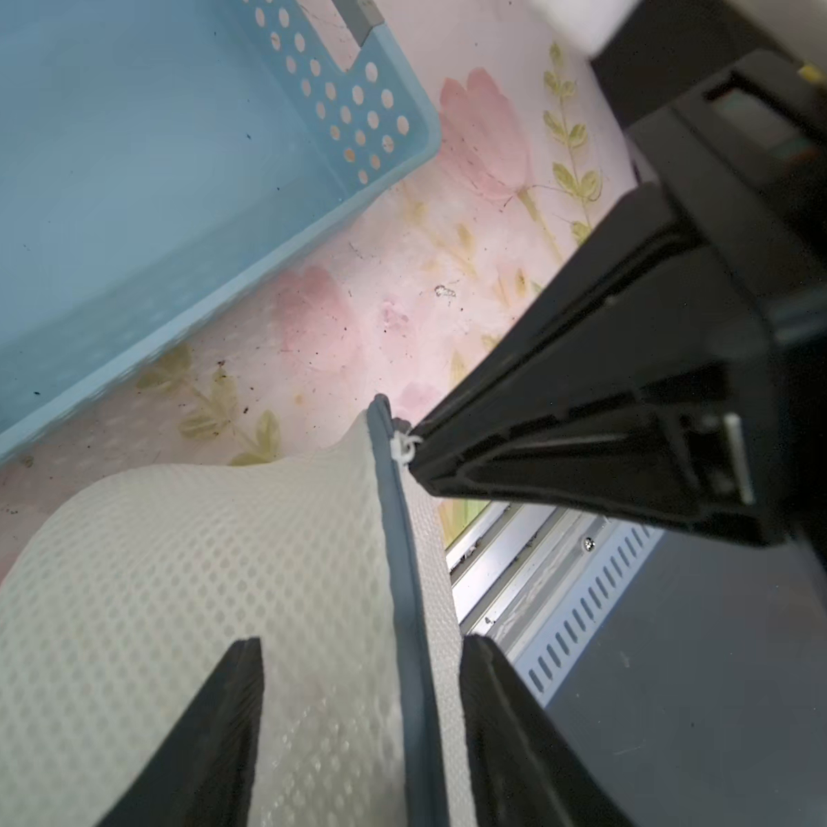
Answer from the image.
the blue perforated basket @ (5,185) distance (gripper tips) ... 27.2 cm
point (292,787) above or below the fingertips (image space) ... below
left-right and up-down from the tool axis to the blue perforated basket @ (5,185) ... left by 17.8 cm / up by 7.4 cm
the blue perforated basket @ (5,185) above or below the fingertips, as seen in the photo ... above
